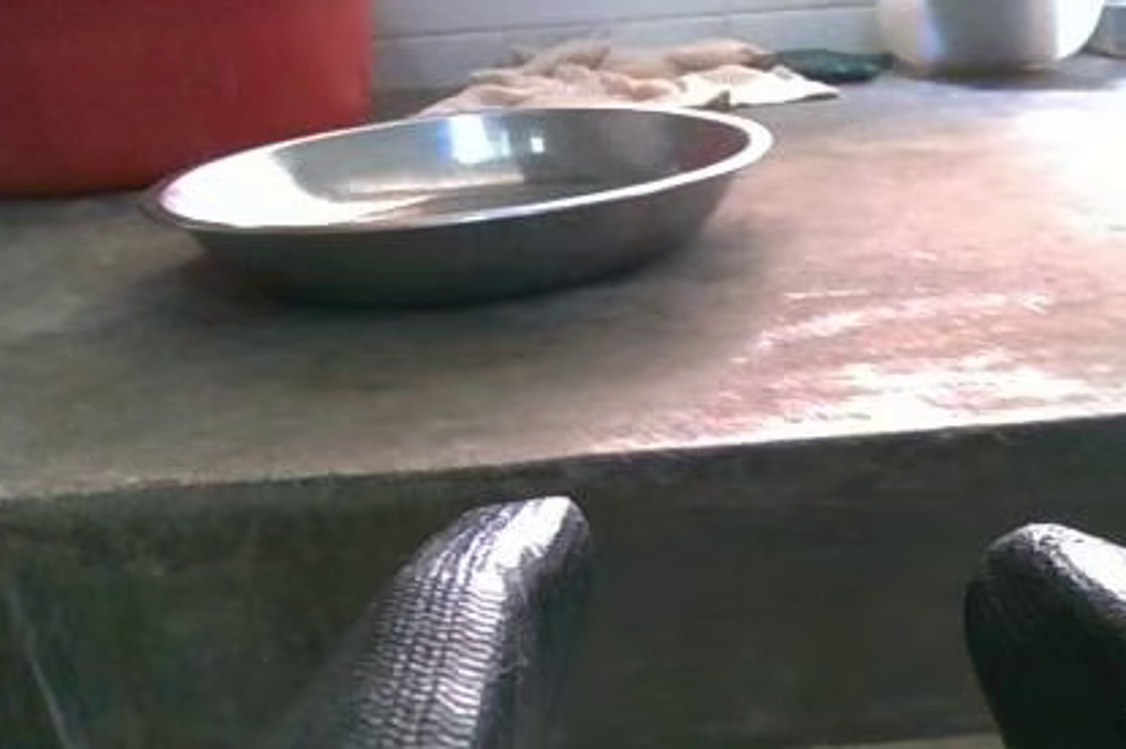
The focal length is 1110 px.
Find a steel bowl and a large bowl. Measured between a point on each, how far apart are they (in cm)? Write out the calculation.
Steel bowl: at (440, 194), depth: about 40.9 cm
Large bowl: at (964, 23), depth: about 61.9 cm
Offset across the image: about 28.4 cm
Depth offset = 61.9 - 40.9 = 21.0 cm
Straight-line distance = sqrt(offset across the image^2 + depth offset^2) = sqrt(28.4^2 + 21.0^2) = 35.3 cm
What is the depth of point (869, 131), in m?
0.507
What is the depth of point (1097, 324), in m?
0.259
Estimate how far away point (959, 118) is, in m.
0.521
